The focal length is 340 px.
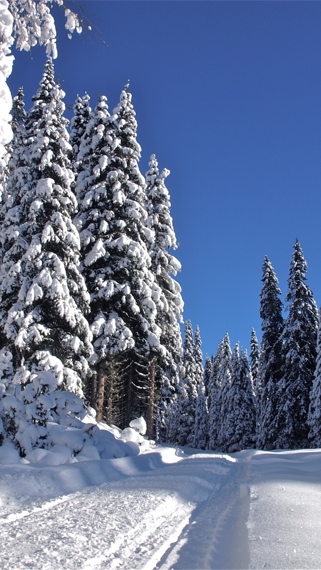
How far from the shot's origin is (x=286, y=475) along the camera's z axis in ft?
22.6

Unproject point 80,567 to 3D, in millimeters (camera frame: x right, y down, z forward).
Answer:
(-588, 2077, 2500)

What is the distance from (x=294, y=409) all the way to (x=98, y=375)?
15125 mm

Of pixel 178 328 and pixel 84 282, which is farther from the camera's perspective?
pixel 178 328

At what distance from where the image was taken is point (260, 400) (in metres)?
28.4

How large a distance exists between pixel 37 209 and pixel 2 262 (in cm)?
258

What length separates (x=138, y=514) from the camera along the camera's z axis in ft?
12.4

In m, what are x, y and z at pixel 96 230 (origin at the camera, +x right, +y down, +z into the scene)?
(-3.00, -2.57, 16.05)

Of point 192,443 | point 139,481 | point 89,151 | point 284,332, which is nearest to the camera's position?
point 139,481

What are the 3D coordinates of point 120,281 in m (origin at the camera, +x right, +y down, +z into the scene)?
(-1.88, -0.18, 15.83)

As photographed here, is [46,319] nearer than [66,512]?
No

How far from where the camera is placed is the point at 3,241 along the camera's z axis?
46.3ft

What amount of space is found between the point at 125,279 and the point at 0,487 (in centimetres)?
1162

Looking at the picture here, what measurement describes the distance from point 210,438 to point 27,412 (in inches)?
1462

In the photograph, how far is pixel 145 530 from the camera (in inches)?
132

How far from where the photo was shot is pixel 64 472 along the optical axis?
543cm

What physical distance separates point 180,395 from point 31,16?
18.8m

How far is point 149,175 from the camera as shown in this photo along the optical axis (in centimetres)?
2122

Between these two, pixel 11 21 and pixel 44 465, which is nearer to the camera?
pixel 11 21

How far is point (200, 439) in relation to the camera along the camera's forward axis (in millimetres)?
42156

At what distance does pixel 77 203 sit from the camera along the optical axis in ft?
46.8

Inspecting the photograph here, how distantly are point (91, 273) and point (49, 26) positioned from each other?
1159cm

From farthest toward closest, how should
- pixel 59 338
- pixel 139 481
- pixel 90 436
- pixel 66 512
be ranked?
pixel 59 338 → pixel 90 436 → pixel 139 481 → pixel 66 512
